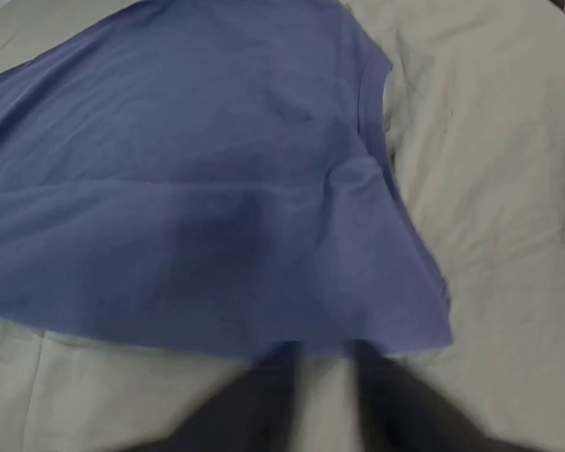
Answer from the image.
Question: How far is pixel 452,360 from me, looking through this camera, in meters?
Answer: Around 0.149 meters.

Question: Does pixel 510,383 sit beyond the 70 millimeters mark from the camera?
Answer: Yes.

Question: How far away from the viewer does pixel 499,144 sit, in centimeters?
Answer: It's about 20.1 centimeters away.

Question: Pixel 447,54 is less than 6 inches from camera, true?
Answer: No.

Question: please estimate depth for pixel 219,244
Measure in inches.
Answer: Its depth is about 7.5 inches.

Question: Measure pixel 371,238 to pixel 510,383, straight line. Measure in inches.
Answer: Looks like 4.2 inches.

